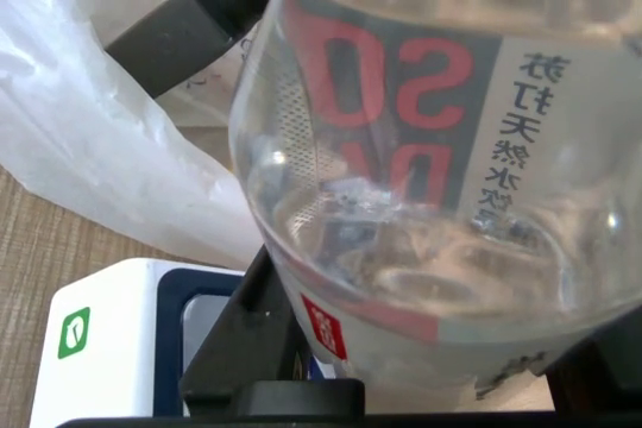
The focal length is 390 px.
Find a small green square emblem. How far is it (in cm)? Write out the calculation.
Position in the image: (73, 331)
Edge pixels: (71, 355), (76, 312)
Size in pixels = √((76 − 71)² + (355 − 312)²) = 43 px
Physical size ≈ 1.7 cm
Depth = focal length × physical size / size in pixels = 390 × 1.7 / 43 = 15.4 cm
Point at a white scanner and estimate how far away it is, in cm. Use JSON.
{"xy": [119, 356], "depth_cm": 13.6}
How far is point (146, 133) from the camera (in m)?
0.161
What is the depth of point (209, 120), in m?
0.300
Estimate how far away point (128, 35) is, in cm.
19.9
